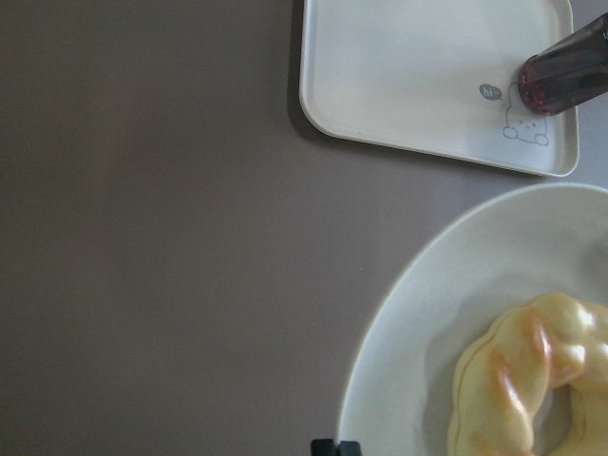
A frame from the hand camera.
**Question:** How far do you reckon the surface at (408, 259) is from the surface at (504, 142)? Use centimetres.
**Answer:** Just about 16.5 cm.

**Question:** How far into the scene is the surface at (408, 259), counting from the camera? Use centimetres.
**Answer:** About 38.8 cm from the camera.

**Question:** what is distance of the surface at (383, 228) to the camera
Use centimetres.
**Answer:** About 38.3 cm from the camera.

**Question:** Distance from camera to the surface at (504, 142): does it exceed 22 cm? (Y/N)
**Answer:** Y

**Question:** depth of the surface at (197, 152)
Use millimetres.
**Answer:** That's 336 mm.

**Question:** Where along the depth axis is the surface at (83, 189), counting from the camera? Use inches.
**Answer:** It's about 12.0 in away.

